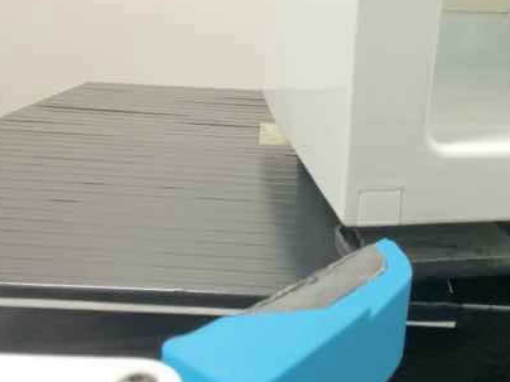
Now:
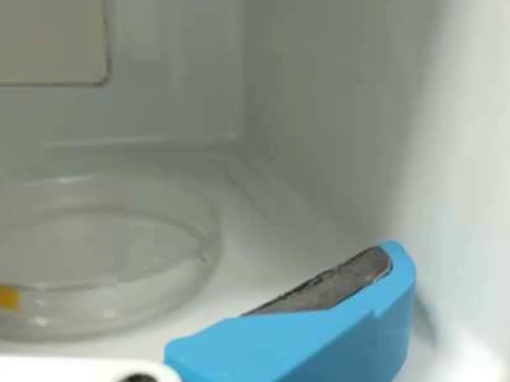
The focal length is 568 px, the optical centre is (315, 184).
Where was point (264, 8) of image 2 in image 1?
out of view
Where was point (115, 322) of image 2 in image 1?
out of view
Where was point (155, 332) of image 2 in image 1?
out of view
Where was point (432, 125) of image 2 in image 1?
out of view
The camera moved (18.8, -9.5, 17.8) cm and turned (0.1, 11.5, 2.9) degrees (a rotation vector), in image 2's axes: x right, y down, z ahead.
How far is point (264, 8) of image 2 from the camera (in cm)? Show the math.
Same point in image 1: out of view, so can't triangulate
Depth by eye ≈ 32.4 cm
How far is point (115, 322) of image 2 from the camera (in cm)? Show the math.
Same point in image 1: out of view, so can't triangulate
Depth by eye ≈ 17.5 cm
